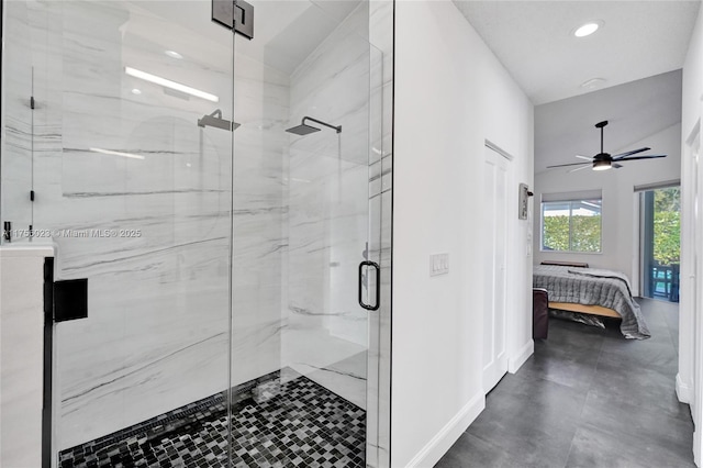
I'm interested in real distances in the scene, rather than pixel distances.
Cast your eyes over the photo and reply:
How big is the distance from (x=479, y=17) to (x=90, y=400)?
10.8 feet

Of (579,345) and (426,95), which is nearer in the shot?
(426,95)

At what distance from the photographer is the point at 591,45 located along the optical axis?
7.78ft

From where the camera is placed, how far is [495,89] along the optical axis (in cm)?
256

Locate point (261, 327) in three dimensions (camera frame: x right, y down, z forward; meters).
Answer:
(-0.64, 0.67, 2.30)

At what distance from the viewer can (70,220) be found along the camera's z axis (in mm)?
1682

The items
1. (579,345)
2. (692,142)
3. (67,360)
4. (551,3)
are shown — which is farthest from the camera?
(579,345)

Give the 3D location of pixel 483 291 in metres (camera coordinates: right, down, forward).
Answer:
(1.00, 0.44, 2.44)

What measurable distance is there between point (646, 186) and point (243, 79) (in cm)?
744

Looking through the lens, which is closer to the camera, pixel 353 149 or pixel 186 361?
pixel 353 149

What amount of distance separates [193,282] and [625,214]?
785 cm

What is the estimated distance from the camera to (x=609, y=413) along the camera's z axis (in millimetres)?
2281

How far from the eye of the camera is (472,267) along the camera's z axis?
2244 mm

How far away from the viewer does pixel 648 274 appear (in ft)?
20.6

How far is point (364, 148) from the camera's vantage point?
66.8 inches

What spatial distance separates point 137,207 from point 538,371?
11.5 feet

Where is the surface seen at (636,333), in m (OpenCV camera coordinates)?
(3.49, 1.22, 3.93)

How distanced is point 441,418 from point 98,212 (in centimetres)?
229

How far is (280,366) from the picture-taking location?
2203mm

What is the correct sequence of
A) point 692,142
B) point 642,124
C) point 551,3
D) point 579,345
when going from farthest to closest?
1. point 642,124
2. point 579,345
3. point 692,142
4. point 551,3

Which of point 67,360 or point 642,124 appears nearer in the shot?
point 67,360

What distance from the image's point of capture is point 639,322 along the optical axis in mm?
3982

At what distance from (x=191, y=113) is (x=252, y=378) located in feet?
5.91
